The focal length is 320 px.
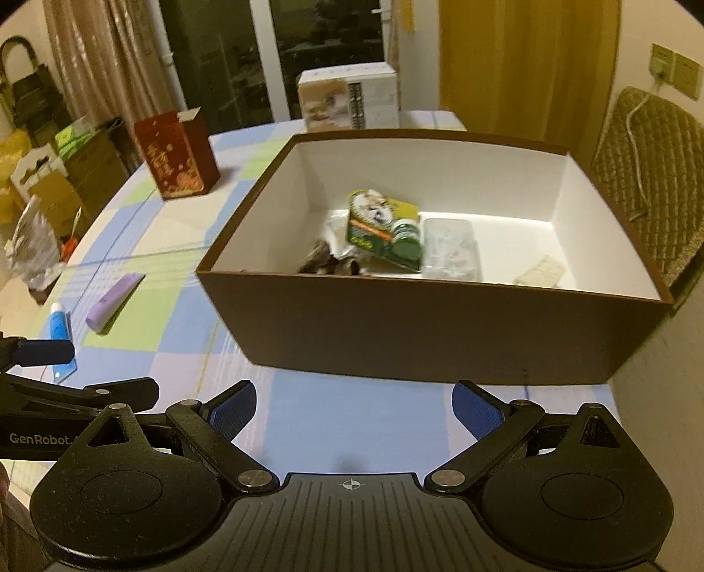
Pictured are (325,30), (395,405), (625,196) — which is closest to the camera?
(395,405)

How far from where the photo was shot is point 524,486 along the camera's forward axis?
5.0 centimetres

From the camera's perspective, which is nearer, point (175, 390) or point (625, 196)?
point (175, 390)

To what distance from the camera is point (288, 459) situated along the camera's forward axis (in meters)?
0.242

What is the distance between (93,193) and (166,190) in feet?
3.087

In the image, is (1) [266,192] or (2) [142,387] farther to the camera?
(1) [266,192]

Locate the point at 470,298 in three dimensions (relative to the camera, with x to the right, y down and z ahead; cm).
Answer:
(7.1, -0.4, 18.8)

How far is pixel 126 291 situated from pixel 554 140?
3.419ft

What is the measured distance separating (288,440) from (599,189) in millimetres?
385

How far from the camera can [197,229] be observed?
466 millimetres

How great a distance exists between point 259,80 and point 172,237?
1605mm

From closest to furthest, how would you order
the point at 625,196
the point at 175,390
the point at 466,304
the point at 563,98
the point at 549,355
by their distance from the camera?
the point at 466,304 < the point at 549,355 < the point at 175,390 < the point at 625,196 < the point at 563,98

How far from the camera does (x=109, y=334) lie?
34.9 centimetres

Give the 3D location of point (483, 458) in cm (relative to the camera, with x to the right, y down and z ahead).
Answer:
(3.0, 3.4, 6.4)

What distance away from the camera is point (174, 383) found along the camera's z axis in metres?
0.296

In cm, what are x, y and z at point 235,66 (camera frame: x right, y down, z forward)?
(-66.1, -137.4, 144.2)

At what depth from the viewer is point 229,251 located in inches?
9.83

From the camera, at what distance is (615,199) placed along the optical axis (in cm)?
59.5

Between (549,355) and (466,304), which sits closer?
(466,304)

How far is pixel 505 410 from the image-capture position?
0.301 feet

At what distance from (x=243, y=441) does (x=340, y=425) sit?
85 mm

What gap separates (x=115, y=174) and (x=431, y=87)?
4.670ft

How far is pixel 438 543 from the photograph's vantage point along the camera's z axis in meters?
0.041
